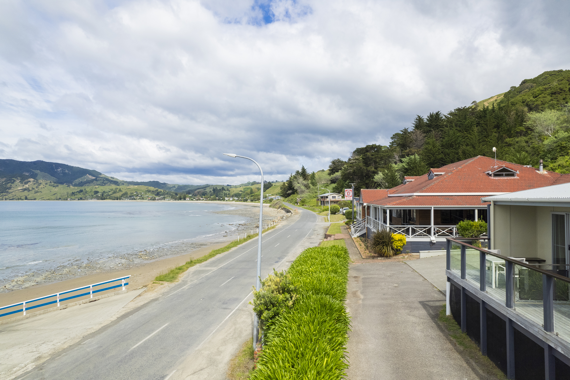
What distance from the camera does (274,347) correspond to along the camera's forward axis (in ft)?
23.2

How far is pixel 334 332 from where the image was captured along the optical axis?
766 centimetres

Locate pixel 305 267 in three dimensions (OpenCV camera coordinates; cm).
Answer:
(96, 368, 1365)

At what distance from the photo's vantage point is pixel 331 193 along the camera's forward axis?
244 feet

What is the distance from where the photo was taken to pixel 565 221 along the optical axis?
7539mm

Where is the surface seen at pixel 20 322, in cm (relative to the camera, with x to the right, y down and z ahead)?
(-1491, 747, 1619)

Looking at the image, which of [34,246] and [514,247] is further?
[34,246]

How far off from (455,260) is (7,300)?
1194 inches

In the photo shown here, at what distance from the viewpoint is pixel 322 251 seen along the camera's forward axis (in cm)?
1775

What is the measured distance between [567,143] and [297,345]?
44.3 metres

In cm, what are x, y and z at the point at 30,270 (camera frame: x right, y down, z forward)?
(-2768, 871, 3130)

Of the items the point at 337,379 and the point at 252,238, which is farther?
the point at 252,238

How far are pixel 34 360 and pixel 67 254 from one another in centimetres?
3400

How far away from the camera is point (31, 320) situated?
16.4m

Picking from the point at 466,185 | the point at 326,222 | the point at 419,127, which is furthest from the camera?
the point at 419,127

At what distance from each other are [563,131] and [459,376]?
4959cm

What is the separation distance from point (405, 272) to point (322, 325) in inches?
427

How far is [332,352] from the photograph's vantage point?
21.5 ft

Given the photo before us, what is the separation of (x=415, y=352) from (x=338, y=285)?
3871mm

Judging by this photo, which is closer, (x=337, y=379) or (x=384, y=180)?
(x=337, y=379)

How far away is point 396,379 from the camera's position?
680cm

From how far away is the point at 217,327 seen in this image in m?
12.7

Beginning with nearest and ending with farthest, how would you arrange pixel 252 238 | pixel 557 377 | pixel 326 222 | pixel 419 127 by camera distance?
pixel 557 377, pixel 252 238, pixel 326 222, pixel 419 127
